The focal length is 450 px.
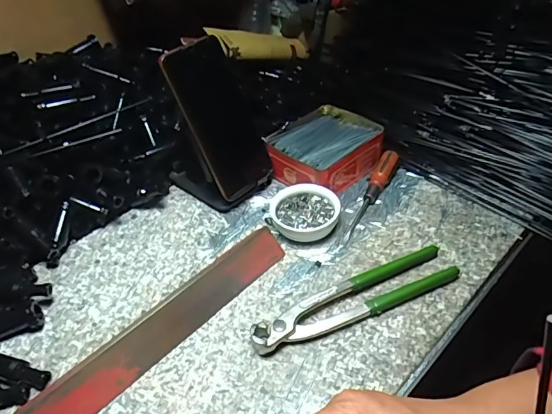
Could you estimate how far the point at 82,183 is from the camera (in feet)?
1.702

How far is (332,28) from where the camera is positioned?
2.357 feet

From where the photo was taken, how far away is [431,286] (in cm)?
40.9

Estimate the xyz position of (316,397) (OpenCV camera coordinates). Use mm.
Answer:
(31, 146, 344)

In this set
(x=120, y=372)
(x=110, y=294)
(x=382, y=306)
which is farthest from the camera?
(x=110, y=294)

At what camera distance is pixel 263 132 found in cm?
58.2

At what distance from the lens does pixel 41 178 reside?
48.6 cm

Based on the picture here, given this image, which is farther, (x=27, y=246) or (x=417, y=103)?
(x=417, y=103)

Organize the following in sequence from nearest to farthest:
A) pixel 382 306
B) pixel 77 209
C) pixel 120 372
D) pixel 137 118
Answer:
pixel 120 372 → pixel 382 306 → pixel 77 209 → pixel 137 118

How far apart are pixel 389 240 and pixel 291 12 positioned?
502 mm

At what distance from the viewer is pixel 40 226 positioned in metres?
0.473

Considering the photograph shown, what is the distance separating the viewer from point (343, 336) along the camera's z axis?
38.4cm

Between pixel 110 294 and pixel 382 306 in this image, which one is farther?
pixel 110 294

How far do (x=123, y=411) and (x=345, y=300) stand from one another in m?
0.206

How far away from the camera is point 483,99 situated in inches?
22.14

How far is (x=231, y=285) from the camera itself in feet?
1.408

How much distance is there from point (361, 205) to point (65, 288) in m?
0.324

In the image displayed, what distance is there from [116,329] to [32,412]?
0.308 feet

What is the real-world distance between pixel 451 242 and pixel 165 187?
33.5cm

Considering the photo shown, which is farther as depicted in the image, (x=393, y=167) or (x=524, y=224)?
(x=393, y=167)

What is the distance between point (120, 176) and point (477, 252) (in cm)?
40.6

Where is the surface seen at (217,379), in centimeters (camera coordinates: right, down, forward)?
(-4.7, 13.9, 36.2)

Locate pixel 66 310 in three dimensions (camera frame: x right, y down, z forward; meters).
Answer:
(-0.199, 0.098, 0.428)
